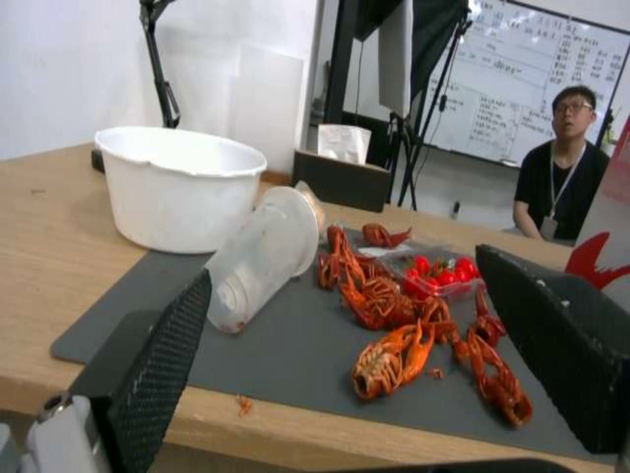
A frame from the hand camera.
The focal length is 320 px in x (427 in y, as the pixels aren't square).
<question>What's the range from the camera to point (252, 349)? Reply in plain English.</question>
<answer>Looks like 29.9 cm.</answer>
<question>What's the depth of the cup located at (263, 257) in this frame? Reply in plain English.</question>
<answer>Roughly 32.5 cm.</answer>
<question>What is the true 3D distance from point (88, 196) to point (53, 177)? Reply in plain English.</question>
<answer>Best guess: 9.7 cm.</answer>
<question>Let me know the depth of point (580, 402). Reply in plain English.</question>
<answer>Estimated at 7.5 cm.</answer>
